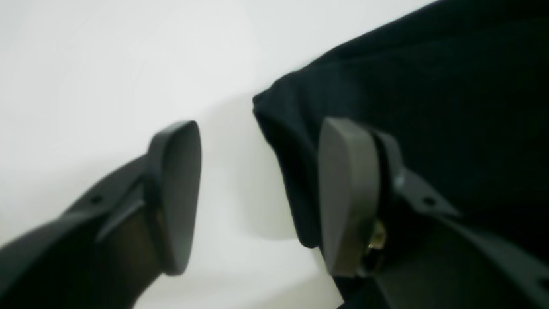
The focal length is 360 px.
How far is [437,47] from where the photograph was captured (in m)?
0.155

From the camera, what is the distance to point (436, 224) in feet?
0.242

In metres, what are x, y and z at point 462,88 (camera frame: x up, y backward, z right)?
(0.028, -0.155, 0.080)

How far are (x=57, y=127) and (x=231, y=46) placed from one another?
0.155m

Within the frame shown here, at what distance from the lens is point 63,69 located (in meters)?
0.239

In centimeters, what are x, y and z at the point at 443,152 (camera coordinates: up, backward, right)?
(0.1, -16.3, 7.6)

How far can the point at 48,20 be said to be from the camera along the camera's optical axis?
0.232 m

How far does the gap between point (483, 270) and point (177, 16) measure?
185 mm

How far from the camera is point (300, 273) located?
207mm

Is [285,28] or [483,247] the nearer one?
[483,247]

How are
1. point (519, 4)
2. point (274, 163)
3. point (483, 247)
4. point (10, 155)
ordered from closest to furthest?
1. point (483, 247)
2. point (519, 4)
3. point (274, 163)
4. point (10, 155)

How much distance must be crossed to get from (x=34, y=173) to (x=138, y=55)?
5.94 inches

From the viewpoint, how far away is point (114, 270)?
76 mm

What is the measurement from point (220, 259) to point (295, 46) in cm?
13.8

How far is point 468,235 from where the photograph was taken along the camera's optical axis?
6.7 cm

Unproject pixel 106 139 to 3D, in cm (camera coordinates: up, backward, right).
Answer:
(1.0, -24.0, -11.3)

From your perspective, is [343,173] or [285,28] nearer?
[343,173]

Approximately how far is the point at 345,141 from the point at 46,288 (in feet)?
0.226

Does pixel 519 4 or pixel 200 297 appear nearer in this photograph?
pixel 519 4

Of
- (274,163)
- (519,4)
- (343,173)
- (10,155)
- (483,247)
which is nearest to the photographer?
(483,247)

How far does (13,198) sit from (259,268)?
0.233 metres

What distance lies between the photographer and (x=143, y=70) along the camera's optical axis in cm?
21.3

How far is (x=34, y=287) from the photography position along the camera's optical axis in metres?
0.058
